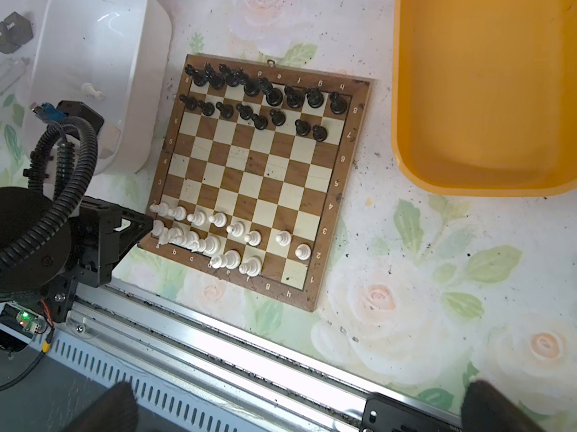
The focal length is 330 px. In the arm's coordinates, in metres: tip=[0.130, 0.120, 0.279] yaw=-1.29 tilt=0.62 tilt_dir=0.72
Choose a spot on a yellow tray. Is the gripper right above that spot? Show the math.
Yellow tray: pixel (400, 47)
Spot straight below the gripper: (372, 280)
Gap right in the image ≈ 0.035 m
Gap up in the image ≈ 0.205 m
Image right, in the arm's axes = (cos(yaw), sin(yaw)) = (cos(-1.29), sin(-1.29)) = (0.277, -0.961)
Image up, in the arm's axes = (-sin(yaw), cos(yaw)) = (0.961, 0.277)
Move = gap right * image right + gap up * image up = 0.035 * (0.277, -0.961) + 0.205 * (0.961, 0.277) = (0.207, 0.023) m
New position = tip + move = (0.130, 0.120) + (0.207, 0.023) = (0.337, 0.143) m
Length of the move = sqrt(0.207^2 + 0.023^2) = 0.208 m
Lined up (within 0.02 m)? 0.208 >= 0.02, so no
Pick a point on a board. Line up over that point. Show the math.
Board: pixel (260, 182)
Spot straight below the gripper: (372, 280)
Gap right in the image ≈ -0.122 m
Gap up in the image ≈ 0.103 m
Image right, in the arm's axes = (cos(yaw), sin(yaw)) = (cos(-1.29), sin(-1.29)) = (0.277, -0.961)
Image up, in the arm's axes = (-sin(yaw), cos(yaw)) = (0.961, 0.277)
Move = gap right * image right + gap up * image up = -0.122 * (0.277, -0.961) + 0.103 * (0.961, 0.277) = (0.065, 0.146) m
New position = tip + move = (0.130, 0.120) + (0.065, 0.146) = (0.195, 0.266) m
Length of the move = sqrt(0.065^2 + 0.146^2) = 0.160 m
Already lined up (within 0.02 m)? 0.160 >= 0.02, so no
